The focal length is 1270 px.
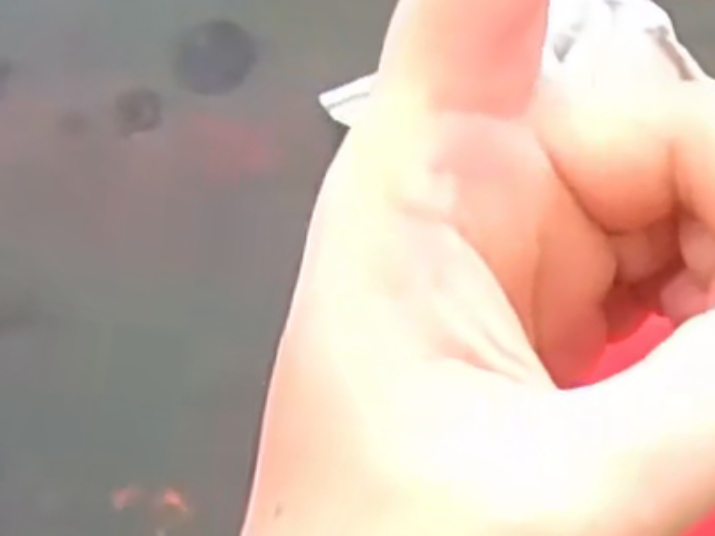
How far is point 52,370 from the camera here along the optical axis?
0.382 meters

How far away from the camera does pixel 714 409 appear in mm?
155

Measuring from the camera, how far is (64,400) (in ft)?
1.240

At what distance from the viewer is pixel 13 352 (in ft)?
1.268

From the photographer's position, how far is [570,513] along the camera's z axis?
155mm

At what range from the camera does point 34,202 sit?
0.403 m

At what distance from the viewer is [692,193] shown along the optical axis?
18.6cm

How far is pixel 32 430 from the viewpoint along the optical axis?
1.231 ft

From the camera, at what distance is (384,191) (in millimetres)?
183
